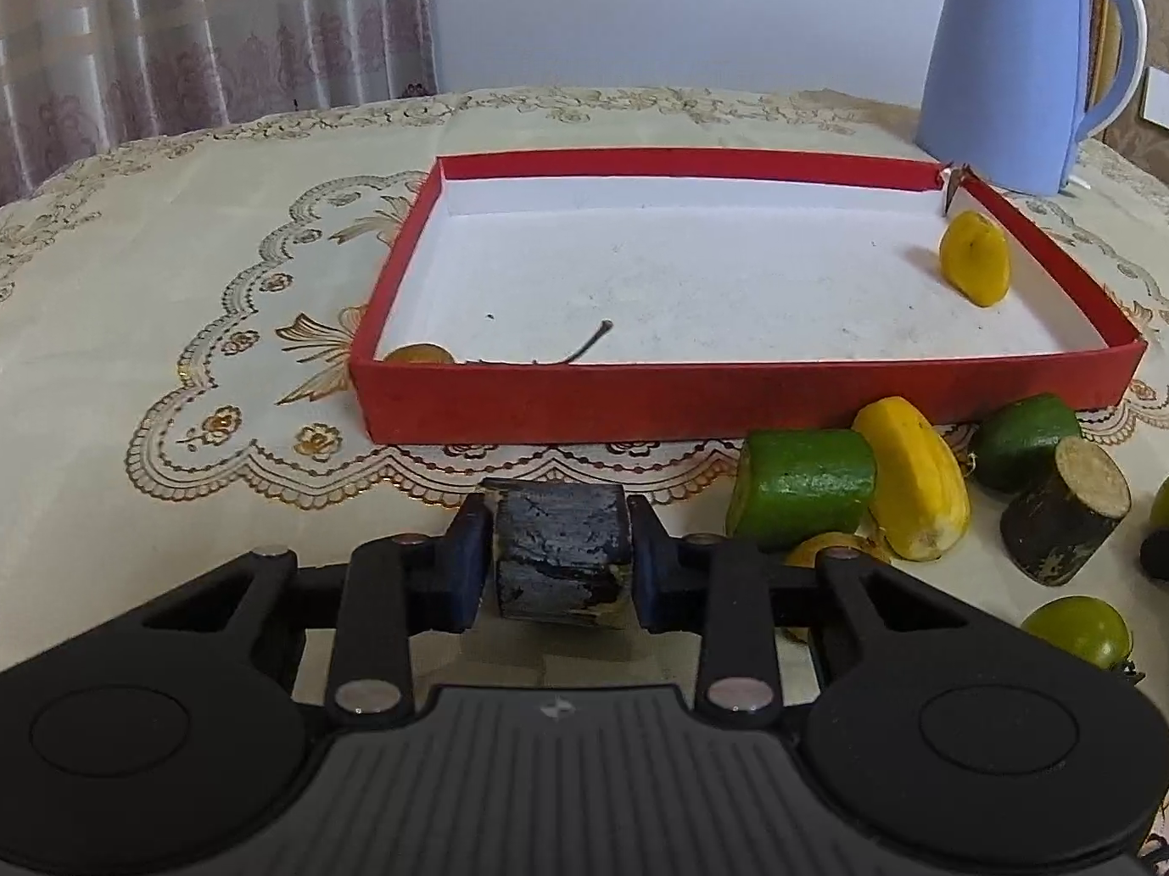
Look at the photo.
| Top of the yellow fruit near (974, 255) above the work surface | 4 cm |
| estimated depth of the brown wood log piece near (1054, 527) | 14 cm |
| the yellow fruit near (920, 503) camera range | 15 cm |
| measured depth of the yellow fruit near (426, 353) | 20 cm |
